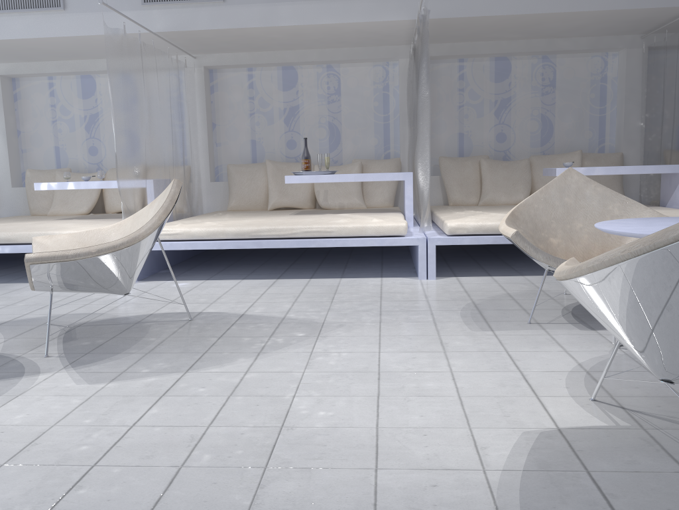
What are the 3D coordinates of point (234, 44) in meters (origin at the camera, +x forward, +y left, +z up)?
(5.60, 1.00, 2.00)

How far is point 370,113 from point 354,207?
107 cm

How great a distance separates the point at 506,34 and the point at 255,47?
7.88ft

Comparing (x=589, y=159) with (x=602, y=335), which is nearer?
(x=602, y=335)

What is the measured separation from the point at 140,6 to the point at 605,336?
177 inches

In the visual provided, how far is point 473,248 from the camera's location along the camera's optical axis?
568 centimetres

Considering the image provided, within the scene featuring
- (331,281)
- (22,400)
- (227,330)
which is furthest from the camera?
(331,281)

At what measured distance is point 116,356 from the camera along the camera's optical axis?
2.56 metres

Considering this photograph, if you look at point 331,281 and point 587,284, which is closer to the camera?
point 587,284

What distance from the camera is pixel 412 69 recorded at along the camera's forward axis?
549cm

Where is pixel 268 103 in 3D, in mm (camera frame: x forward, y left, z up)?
(6242, 757, 1601)

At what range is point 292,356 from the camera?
2.49m

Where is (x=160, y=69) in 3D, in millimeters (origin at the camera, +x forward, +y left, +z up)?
(5094, 1554, 1605)

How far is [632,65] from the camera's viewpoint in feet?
18.8

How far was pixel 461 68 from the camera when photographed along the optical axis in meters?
6.05

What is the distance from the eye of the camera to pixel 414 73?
4873mm

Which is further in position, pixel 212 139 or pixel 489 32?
pixel 212 139

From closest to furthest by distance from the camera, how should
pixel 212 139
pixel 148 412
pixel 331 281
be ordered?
pixel 148 412 → pixel 331 281 → pixel 212 139

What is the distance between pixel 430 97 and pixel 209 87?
9.90 feet

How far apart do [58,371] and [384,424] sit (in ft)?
4.62

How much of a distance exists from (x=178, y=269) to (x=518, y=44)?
3.90 m

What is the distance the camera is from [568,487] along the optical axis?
1.42 m

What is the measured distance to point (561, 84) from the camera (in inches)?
236
